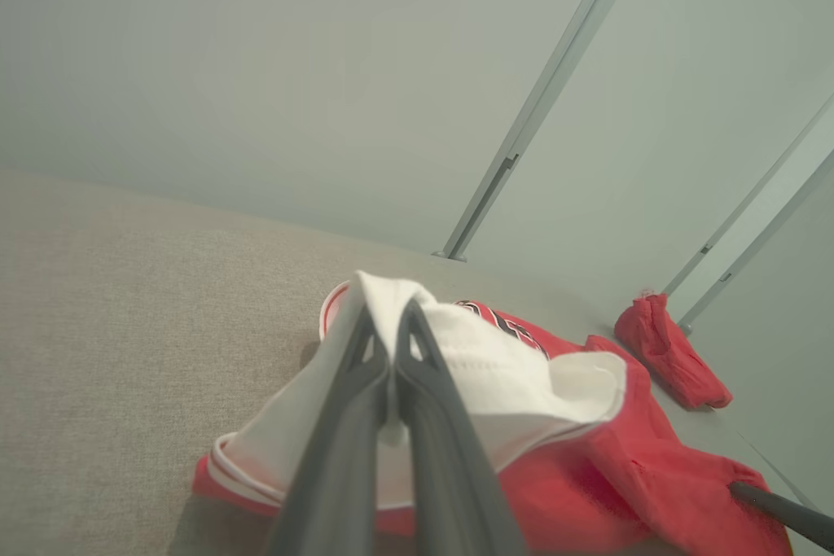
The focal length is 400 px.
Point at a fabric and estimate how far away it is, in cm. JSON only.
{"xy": [648, 330], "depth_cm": 52.1}
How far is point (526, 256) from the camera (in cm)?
104.1
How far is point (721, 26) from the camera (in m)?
0.812
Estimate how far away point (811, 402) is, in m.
1.032
